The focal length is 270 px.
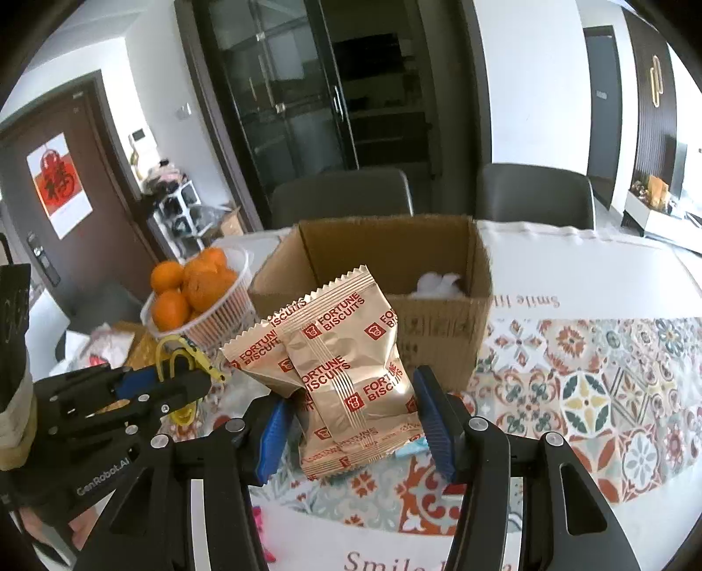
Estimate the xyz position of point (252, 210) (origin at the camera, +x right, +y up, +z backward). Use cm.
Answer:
(-70.9, 63.7, -171.0)

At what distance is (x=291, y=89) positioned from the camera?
1123mm

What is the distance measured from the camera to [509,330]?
1.124 ft

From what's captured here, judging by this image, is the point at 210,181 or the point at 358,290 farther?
the point at 210,181

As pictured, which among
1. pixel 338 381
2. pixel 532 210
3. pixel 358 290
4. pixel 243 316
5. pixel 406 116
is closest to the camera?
pixel 338 381

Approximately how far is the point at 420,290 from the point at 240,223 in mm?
1714

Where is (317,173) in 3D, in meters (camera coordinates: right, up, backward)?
(-0.227, 0.778, -1.492)

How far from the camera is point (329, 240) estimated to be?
1.186ft

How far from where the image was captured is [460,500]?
206 millimetres

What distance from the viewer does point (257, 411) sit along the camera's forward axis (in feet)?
0.280

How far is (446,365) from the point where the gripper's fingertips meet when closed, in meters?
0.162

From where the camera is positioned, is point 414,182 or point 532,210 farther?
point 414,182

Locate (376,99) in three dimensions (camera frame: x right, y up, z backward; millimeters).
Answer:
(250, 2340, -2484)

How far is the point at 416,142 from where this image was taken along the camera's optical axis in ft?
8.724

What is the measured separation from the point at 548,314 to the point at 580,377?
0.118 metres

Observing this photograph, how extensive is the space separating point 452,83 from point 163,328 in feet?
5.295

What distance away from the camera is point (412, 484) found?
0.765ft

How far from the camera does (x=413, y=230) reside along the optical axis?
1.057 ft

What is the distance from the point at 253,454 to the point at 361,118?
337.6cm

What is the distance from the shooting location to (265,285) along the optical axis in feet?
0.945

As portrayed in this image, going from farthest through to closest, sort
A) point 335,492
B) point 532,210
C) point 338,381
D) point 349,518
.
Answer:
point 532,210, point 335,492, point 349,518, point 338,381

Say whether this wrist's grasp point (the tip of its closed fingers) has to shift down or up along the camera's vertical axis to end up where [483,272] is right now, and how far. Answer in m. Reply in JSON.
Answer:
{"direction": "up", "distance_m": 0.065}

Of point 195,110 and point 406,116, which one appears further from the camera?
point 406,116

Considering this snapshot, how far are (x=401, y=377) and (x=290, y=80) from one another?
162.7cm

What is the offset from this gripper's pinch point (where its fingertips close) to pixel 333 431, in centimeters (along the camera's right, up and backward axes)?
(-0.9, -1.1, 3.8)

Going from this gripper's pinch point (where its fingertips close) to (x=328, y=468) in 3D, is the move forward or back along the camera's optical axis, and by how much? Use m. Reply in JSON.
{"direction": "back", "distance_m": 0.034}

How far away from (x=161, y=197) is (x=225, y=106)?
0.715 m
